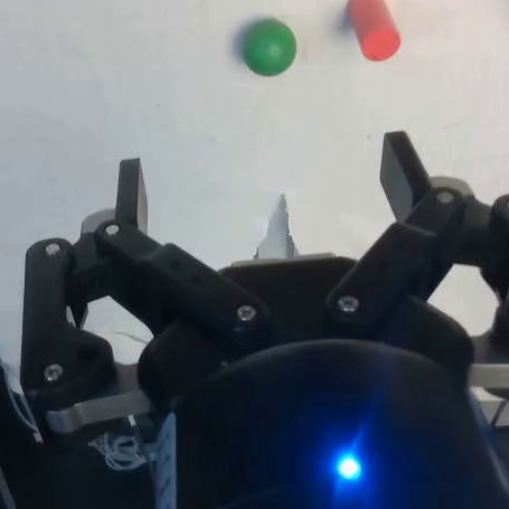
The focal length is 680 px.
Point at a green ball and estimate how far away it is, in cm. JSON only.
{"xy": [271, 45], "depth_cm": 53.2}
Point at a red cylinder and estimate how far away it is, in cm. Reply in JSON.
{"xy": [373, 22], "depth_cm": 50.2}
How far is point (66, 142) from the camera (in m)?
0.649
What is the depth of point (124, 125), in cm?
63.4
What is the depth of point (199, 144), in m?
0.650
